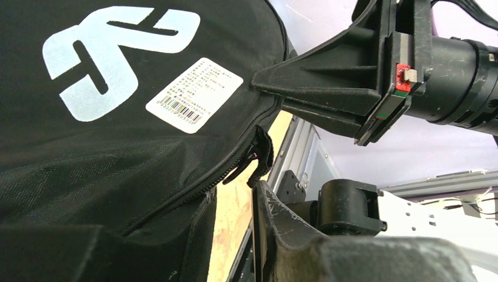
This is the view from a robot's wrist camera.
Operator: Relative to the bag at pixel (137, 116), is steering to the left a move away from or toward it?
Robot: toward
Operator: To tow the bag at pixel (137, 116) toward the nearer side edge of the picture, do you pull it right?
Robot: no
